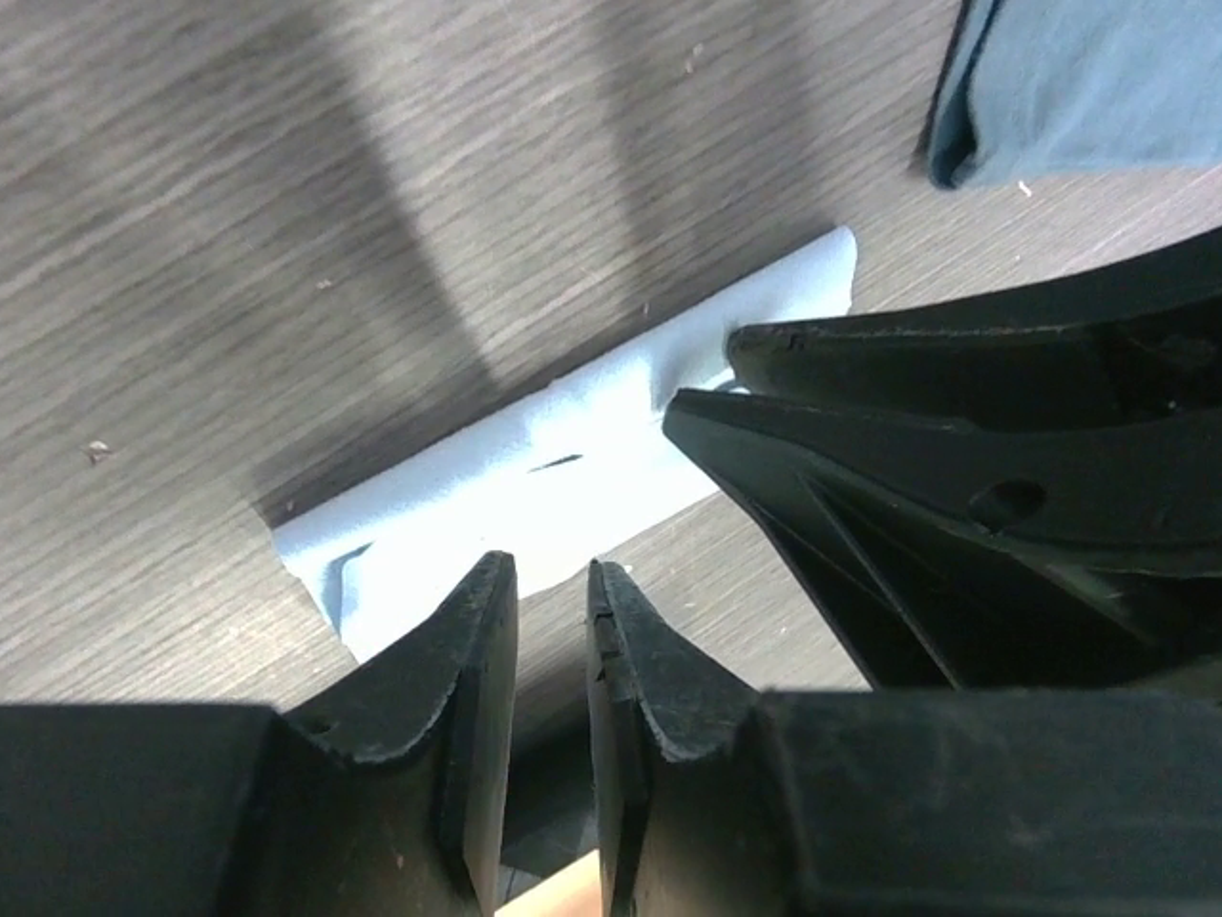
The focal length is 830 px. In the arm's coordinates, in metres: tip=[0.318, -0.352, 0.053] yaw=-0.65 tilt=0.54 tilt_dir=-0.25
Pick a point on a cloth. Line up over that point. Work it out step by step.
Cloth: pixel (564, 472)
Spot straight below the gripper: (484, 478)
Error right in the image ≈ 0.019 m
Error up in the image ≈ -0.007 m
Image right, in the arm's axes = (cos(yaw), sin(yaw)) = (cos(-0.65), sin(-0.65)) = (0.796, -0.605)
Image up, in the arm's axes = (-sin(yaw), cos(yaw)) = (0.605, 0.796)
Move = error right × image right + error up × image up = 0.019 × (0.796, -0.605) + (-0.007) × (0.605, 0.796) = (0.011, -0.017) m
Goal = tip + move = (0.318, -0.352) + (0.011, -0.017) = (0.329, -0.369) m
Distance to move = √(0.011² + (-0.017)²) = 0.02025 m
Lined up already (within 0.02 m)? 0.02025 ≥ 0.02, so no
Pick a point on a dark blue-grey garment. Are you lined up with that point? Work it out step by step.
Dark blue-grey garment: pixel (1093, 85)
Spot straight below the gripper: (484, 478)
Error right in the image ≈ 0.152 m
Error up in the image ≈ 0.058 m
Image right, in the arm's axes = (cos(yaw), sin(yaw)) = (cos(-0.65), sin(-0.65)) = (0.796, -0.605)
Image up, in the arm's axes = (-sin(yaw), cos(yaw)) = (0.605, 0.796)
Move = error right × image right + error up × image up = 0.152 × (0.796, -0.605) + 0.058 × (0.605, 0.796) = (0.156, -0.046) m
Goal = tip + move = (0.318, -0.352) + (0.156, -0.046) = (0.474, -0.398) m
Distance to move = √(0.156² + (-0.046)²) = 0.163 m
Lined up (within 0.02 m)? 0.163 ≥ 0.02, so no
